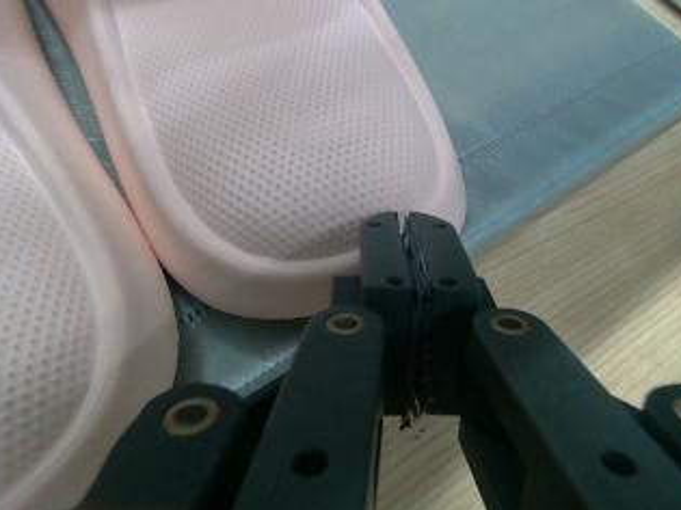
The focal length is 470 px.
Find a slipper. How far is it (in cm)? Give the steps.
Position in the image: (275, 126)
Endpoints: (121, 182), (413, 63)
Size in the image = sqrt((413 - 121)**2 + (182 - 63)**2) = 315 px
Actual size ~ 8.6 cm
Distance = focal length * actual size / size in the image = 470 * 8.6 / 315 = 12.8 cm
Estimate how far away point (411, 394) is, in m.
0.085
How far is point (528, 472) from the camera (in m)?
0.057
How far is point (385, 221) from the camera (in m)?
0.103
